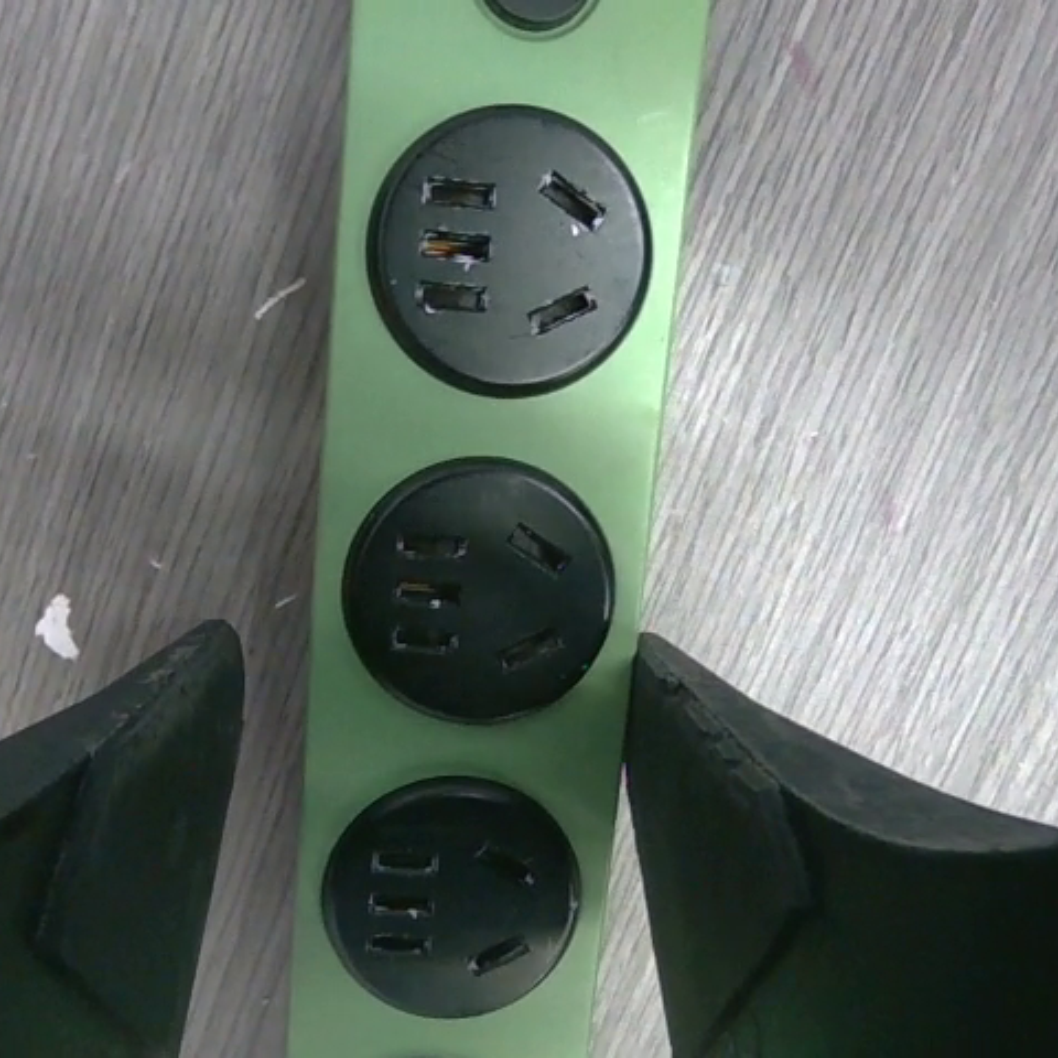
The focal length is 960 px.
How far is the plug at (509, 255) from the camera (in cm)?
12.0
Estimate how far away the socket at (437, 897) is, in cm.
13.5
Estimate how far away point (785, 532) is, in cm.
16.0
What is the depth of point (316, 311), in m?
0.150
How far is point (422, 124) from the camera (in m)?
0.119
